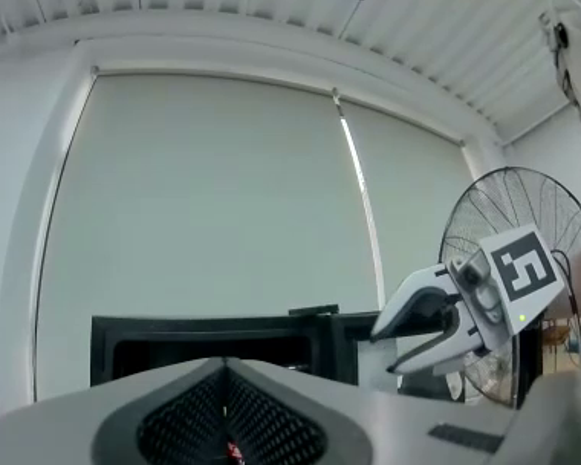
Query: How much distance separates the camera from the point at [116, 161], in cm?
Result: 91.9cm
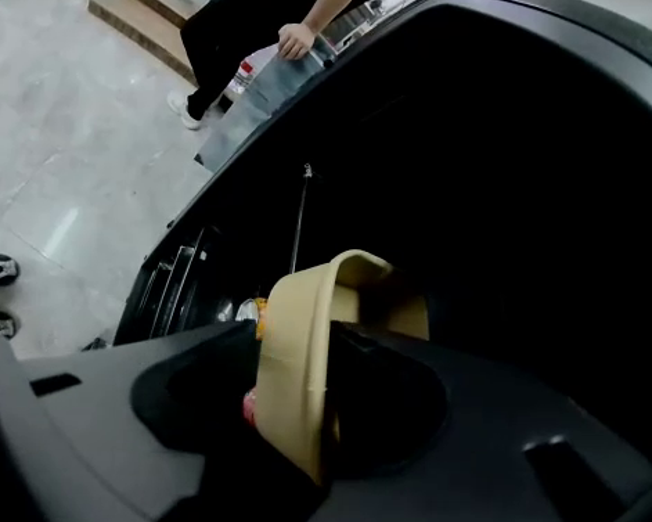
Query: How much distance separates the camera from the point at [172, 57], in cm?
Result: 70.1cm
